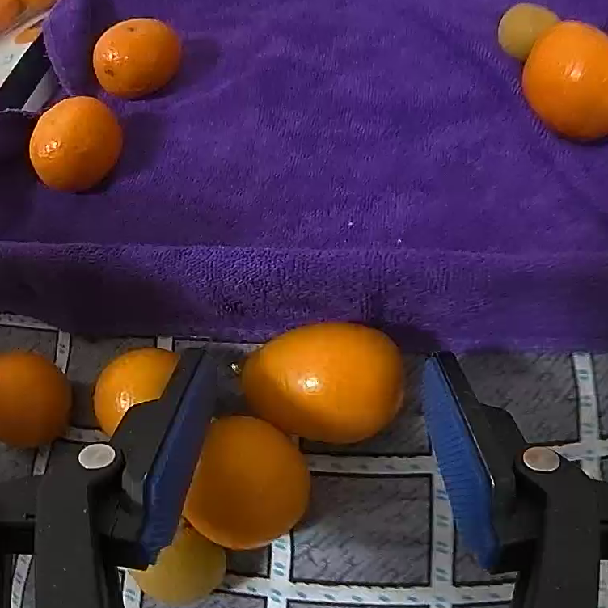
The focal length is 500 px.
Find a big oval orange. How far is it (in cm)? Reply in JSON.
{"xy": [323, 380], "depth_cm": 11.2}
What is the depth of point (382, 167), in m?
0.173
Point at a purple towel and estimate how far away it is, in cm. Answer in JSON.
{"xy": [350, 170], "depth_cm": 17.5}
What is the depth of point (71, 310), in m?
0.149
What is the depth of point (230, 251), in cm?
12.4
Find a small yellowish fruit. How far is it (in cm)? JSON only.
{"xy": [523, 26], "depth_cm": 17.8}
